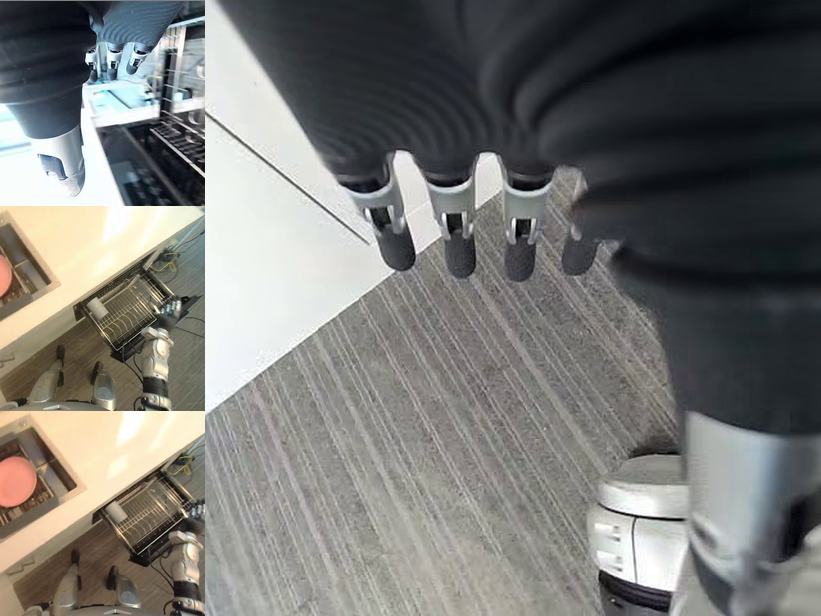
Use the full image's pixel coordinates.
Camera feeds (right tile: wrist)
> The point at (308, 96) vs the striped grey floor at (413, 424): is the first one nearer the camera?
Yep.
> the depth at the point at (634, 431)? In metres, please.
Around 0.569 metres.
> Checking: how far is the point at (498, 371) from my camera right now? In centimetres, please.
Around 63.9 centimetres.
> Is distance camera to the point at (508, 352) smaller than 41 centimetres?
Nope.
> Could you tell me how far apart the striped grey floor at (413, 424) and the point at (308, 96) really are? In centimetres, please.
Around 63.8 centimetres.
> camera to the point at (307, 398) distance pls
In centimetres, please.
Around 71.8 centimetres.
